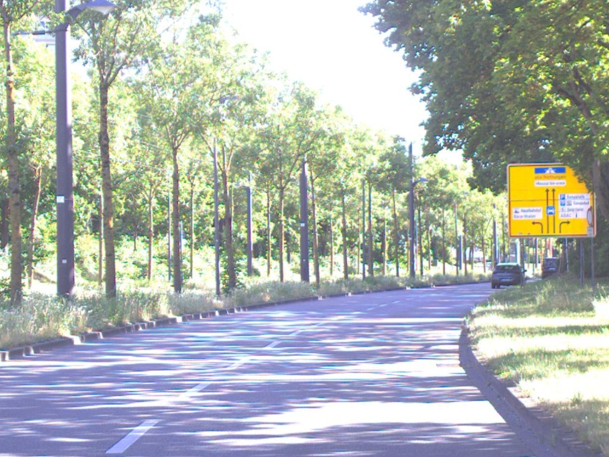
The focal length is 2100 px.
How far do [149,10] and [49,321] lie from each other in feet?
52.8

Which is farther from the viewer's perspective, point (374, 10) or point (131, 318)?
point (131, 318)

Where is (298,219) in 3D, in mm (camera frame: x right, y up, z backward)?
(-210, 344, -78591)

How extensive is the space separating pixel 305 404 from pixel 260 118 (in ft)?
145

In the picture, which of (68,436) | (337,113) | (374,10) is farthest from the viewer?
(337,113)

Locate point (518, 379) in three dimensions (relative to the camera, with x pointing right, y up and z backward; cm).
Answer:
(230, -160, -2247)

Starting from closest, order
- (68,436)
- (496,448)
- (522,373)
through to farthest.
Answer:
(496,448)
(68,436)
(522,373)

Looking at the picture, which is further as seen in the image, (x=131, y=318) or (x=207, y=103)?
(x=207, y=103)

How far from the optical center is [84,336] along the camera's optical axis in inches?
1354

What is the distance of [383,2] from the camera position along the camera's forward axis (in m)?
36.3

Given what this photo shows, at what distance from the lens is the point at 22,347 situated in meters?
29.7

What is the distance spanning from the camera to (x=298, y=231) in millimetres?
78583

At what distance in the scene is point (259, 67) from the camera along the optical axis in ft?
179

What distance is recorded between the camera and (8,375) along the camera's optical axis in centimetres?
2538

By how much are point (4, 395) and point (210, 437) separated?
17.8 ft

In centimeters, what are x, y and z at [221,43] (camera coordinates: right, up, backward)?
(-218, 482, -5534)

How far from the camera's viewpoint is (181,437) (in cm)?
1682

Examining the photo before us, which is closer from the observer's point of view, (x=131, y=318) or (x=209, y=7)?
(x=131, y=318)

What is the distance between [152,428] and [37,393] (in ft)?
14.7

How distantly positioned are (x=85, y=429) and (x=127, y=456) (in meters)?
2.51

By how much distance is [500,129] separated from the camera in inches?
2305

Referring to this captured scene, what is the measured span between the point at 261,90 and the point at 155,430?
37759 millimetres

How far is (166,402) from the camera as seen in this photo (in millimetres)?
20855
